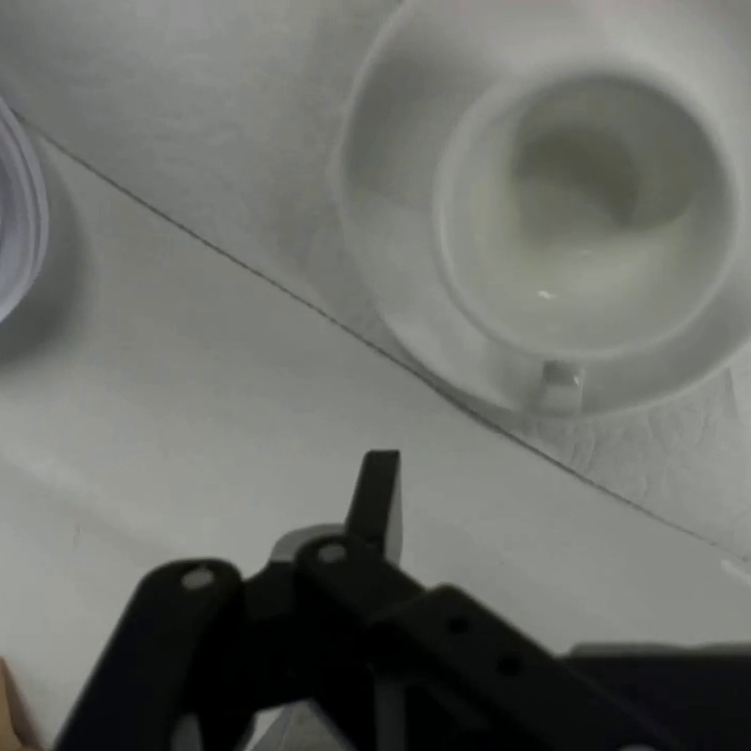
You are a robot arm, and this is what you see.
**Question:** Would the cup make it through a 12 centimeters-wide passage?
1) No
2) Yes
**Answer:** 2

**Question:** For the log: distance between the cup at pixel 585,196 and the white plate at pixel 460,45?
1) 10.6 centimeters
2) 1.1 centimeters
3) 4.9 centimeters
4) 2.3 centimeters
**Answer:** 3

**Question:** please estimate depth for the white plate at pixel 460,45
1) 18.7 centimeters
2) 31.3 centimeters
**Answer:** 1

